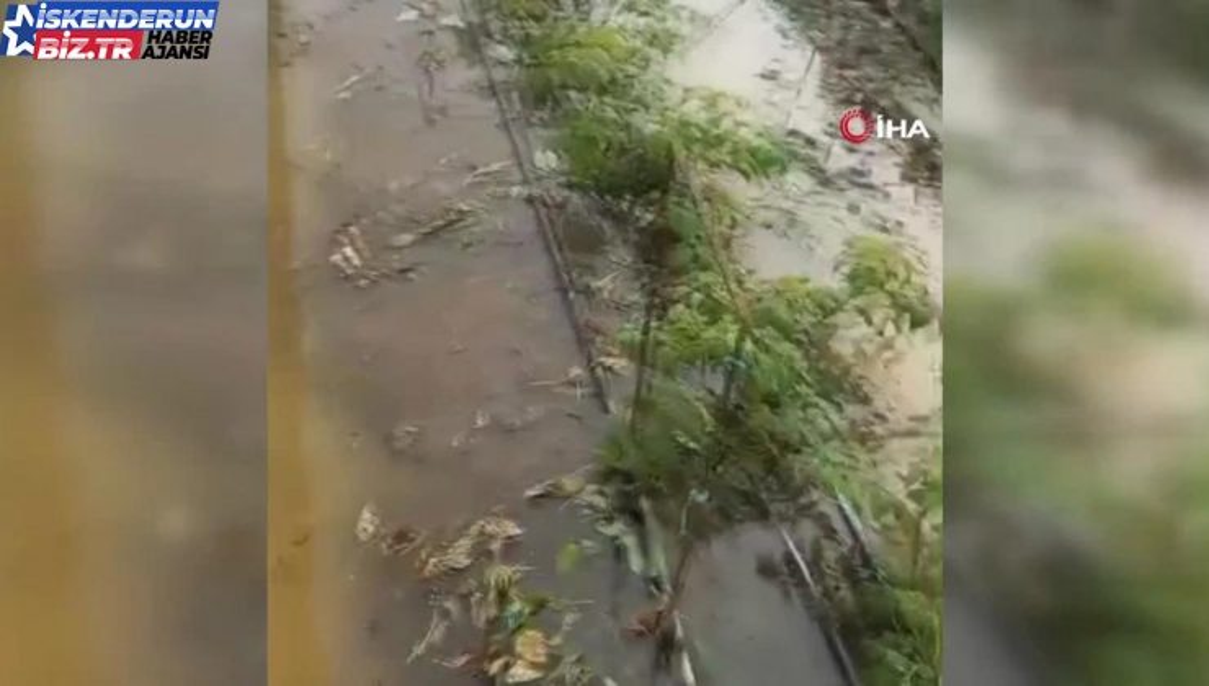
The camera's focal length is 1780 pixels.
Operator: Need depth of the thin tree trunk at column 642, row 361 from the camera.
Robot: 459.2 cm
